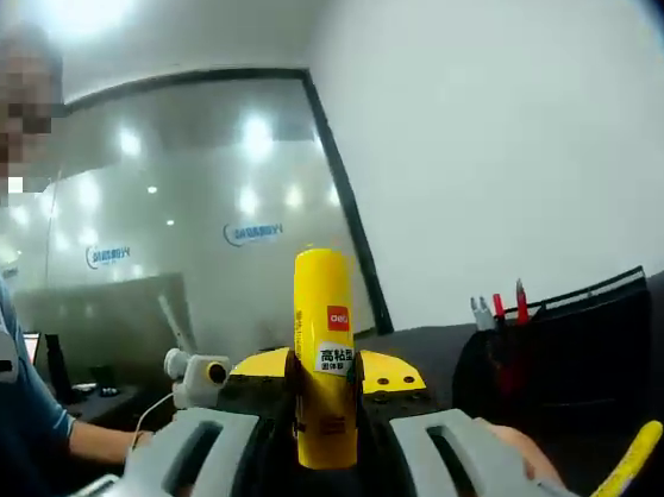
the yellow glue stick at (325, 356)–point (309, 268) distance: 4 cm
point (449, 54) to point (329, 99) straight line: 77 cm
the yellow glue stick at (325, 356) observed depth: 11 cm
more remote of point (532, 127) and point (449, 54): Point (449, 54)
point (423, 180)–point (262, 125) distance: 84 cm
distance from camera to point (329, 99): 112 cm
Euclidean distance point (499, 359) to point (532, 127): 48 cm
